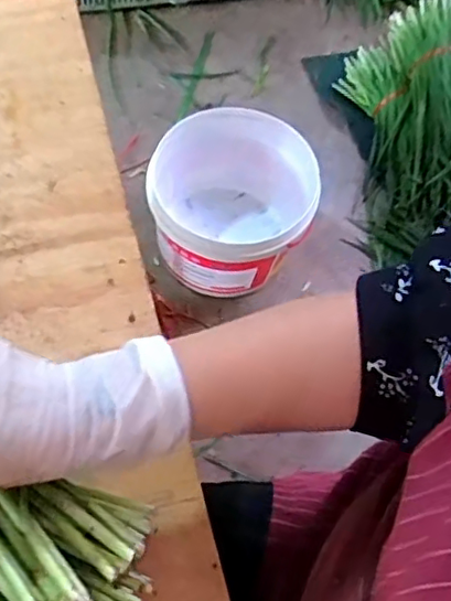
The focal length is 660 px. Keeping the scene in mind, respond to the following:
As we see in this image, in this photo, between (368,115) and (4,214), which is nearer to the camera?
(4,214)

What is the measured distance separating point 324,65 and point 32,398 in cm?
119.1

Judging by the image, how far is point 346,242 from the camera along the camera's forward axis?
114.1 centimetres

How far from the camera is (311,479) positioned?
49.1 centimetres

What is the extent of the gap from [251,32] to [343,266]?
603mm

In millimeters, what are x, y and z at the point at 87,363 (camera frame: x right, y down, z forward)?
(-68, 31, 319)

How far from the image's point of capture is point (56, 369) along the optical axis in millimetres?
315

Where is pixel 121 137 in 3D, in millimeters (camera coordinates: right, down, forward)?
(-195, -301, 1218)

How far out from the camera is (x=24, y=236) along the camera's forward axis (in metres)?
0.473

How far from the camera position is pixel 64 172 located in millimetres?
500

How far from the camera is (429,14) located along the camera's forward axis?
1162 millimetres

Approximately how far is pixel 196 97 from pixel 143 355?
1.050 meters

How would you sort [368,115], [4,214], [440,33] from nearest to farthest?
[4,214] < [440,33] < [368,115]

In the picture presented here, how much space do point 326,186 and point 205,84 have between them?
0.313 m

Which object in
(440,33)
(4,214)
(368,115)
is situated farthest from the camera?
(368,115)

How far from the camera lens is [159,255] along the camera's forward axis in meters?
1.092

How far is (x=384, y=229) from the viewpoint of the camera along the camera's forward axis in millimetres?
1154

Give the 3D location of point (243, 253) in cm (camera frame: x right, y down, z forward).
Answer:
(2.1, -6.5, 92.2)

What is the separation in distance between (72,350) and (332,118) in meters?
0.974

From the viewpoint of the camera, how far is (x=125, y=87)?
4.084 ft

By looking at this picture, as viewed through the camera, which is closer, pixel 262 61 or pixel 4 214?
pixel 4 214

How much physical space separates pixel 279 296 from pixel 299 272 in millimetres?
48
